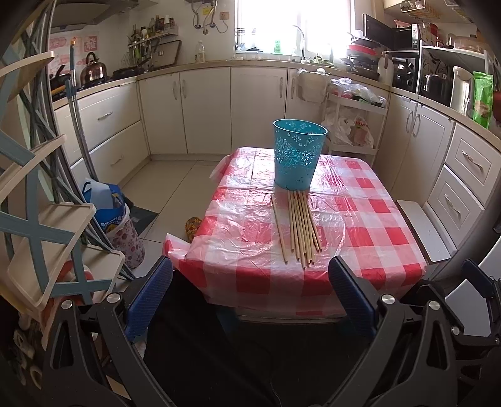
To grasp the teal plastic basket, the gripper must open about 109 mm.
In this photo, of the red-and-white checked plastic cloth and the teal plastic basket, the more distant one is the teal plastic basket.
